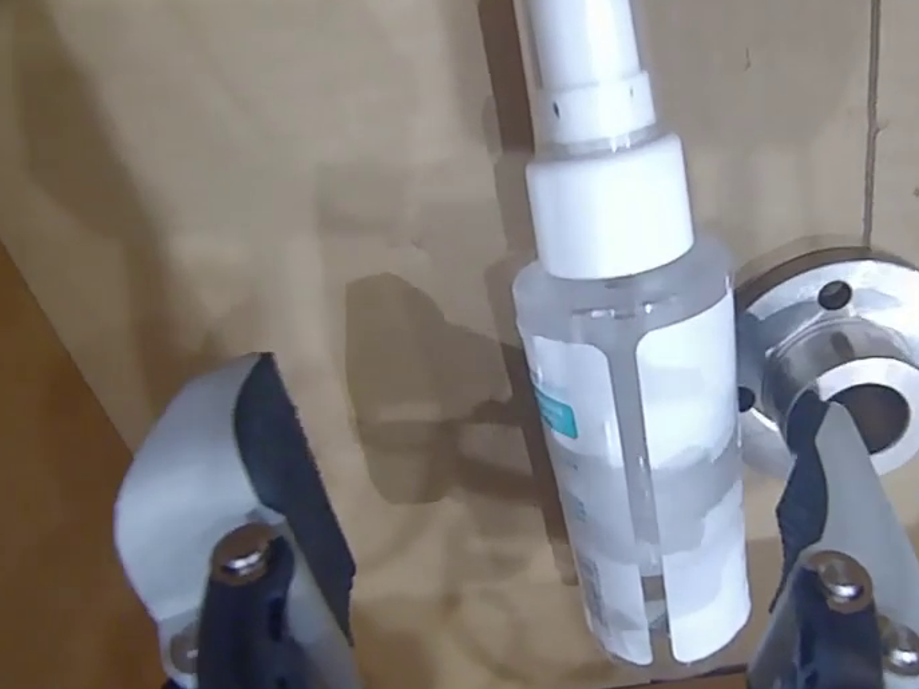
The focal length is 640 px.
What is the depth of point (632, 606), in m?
0.13
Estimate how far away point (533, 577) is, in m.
0.18
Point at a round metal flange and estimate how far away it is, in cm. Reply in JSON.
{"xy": [855, 328], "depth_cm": 13.4}
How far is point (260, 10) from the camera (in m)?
0.11
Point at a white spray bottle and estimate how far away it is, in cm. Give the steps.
Pixel: (622, 299)
Opposite edges: (517, 314), (733, 302)
Apparent size = sqrt((733 - 517)^2 + (314 - 302)^2) = 216 px
True size ≈ 3.6 cm
Depth = focal length * true size / apparent size = 640 * 3.6 / 216 = 10.7 cm
